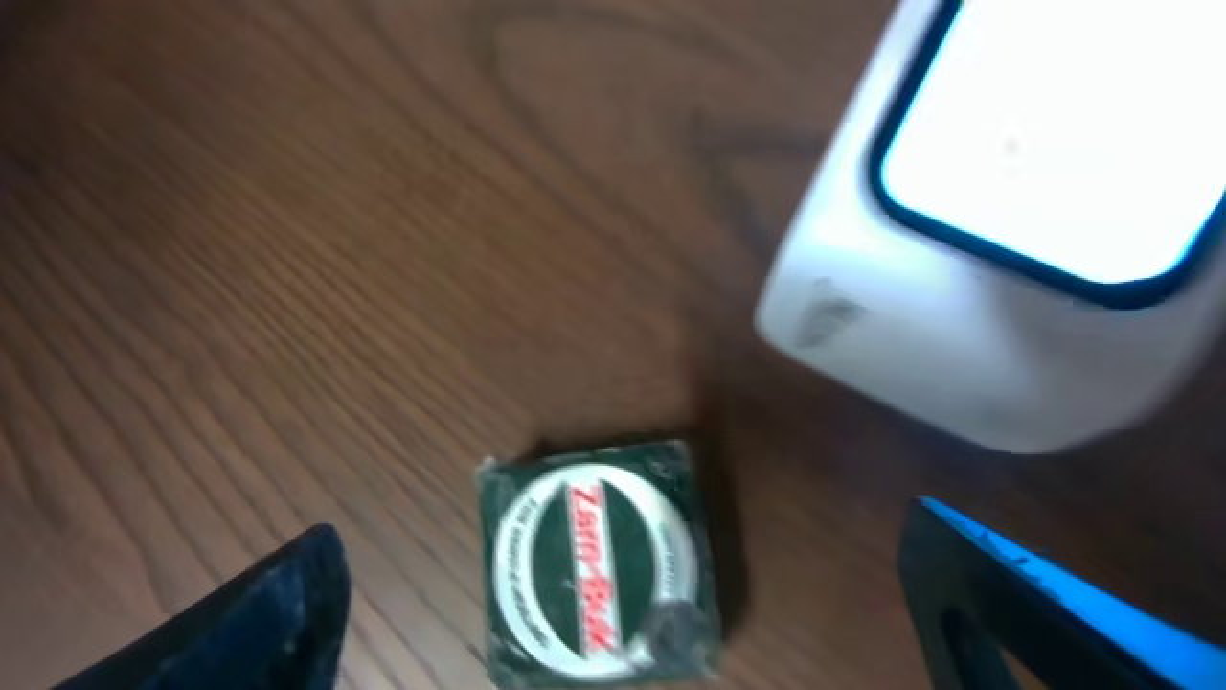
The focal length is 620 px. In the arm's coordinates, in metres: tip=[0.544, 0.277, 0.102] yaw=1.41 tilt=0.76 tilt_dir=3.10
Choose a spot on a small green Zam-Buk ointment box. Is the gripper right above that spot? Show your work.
Small green Zam-Buk ointment box: at (602, 614)
Going straight down, the gripper lands at: (641, 563)
Error right in the picture ≈ -0.011 m
Error up in the picture ≈ -0.013 m
Picture right, in the arm's axes = (cos(yaw), sin(yaw)) = (cos(1.41), sin(1.41)) = (0.160, 0.987)
Picture up, in the arm's axes = (-sin(yaw), cos(yaw)) = (-0.987, 0.160)
Move = error right × picture right + error up × picture up = -0.011 × (0.160, 0.987) + (-0.013) × (-0.987, 0.160) = (0.011, -0.013) m
Target = tip + move = (0.544, 0.277) + (0.011, -0.013) = (0.555, 0.264) m
Length of the move = √(0.011² + (-0.013)²) = 0.017 m
Lined up (within 0.02 m)? 0.017 < 0.02, so yes
